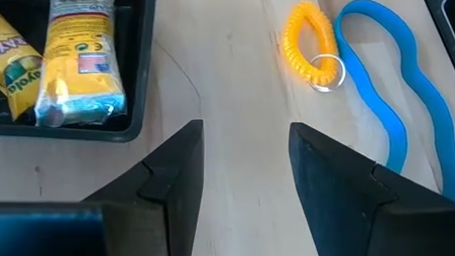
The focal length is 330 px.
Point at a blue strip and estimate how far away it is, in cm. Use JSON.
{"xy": [368, 7], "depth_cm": 23.8}
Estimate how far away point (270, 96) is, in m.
0.21
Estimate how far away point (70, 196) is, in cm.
16.9
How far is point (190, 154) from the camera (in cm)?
8.0
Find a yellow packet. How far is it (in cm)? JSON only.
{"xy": [81, 98], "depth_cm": 13.1}
